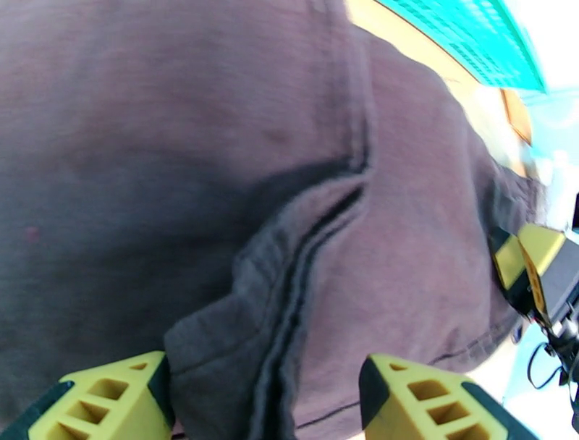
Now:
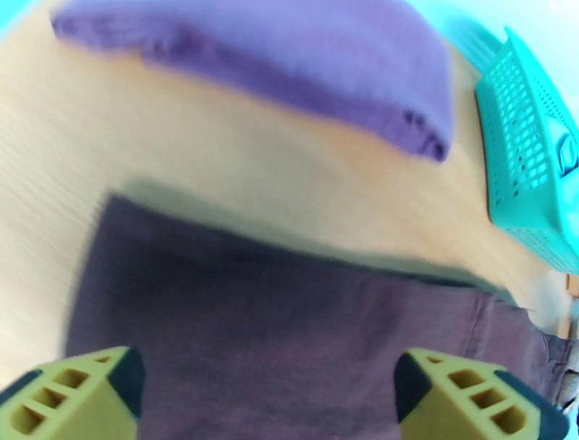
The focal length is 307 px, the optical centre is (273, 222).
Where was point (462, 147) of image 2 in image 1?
out of view
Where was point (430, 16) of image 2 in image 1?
out of view
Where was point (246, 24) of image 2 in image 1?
out of view
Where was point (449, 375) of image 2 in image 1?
on the gripper
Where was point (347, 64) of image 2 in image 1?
out of view
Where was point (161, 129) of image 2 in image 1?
out of view
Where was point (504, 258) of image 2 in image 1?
[374, 28]
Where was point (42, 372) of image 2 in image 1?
on the gripper
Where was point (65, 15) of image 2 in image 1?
out of view
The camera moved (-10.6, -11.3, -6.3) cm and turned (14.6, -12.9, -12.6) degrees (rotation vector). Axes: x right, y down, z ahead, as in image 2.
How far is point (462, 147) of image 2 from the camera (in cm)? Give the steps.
Same point in image 1: out of view, so can't triangulate
Depth by eye ≈ 25.5 cm
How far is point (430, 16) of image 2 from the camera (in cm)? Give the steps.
Same point in image 1: out of view, so can't triangulate
Depth by eye ≈ 32.0 cm
